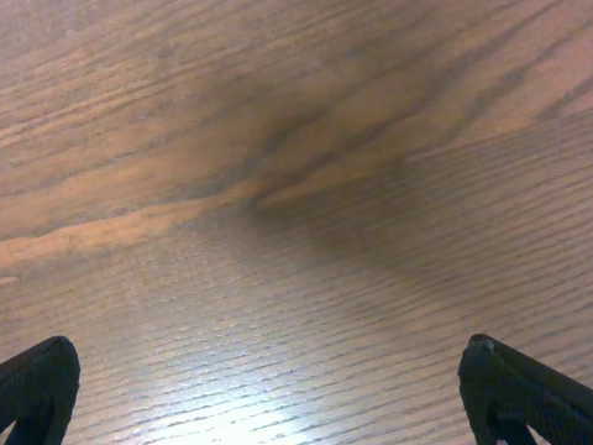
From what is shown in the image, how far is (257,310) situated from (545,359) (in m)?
0.132

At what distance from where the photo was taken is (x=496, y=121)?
20.3 centimetres

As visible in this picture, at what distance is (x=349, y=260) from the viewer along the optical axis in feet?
0.648

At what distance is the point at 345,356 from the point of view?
192 mm

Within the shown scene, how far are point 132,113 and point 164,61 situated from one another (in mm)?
34

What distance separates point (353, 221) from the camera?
0.200 meters

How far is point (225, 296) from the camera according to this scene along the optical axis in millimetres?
198

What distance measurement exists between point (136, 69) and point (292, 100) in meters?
0.090

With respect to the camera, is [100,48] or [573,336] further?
[100,48]

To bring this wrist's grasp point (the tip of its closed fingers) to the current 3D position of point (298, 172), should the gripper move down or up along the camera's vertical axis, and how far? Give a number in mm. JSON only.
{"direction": "up", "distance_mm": 60}

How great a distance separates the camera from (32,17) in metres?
0.224

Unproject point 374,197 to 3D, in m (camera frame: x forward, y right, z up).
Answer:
(0.201, 0.038, 0.012)

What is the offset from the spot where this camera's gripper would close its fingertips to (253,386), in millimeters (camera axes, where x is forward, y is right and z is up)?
(97, -12, -44)

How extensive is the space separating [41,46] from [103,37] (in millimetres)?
39

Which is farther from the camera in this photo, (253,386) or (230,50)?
(230,50)

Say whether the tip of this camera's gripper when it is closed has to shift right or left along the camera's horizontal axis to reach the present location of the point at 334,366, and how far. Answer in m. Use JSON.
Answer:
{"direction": "right", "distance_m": 0.026}

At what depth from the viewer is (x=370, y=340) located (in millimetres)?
192

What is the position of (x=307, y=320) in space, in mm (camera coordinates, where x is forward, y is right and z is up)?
(194, 5, -47)

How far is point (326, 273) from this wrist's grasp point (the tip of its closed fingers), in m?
0.105

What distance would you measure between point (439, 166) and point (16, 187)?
226 millimetres

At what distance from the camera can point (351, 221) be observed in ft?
0.656

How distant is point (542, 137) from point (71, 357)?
216mm

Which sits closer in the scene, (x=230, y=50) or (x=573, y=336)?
(x=573, y=336)

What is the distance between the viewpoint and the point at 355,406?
18.8 centimetres

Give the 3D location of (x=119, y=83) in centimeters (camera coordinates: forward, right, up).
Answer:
(21.6, -9.9, 7.8)
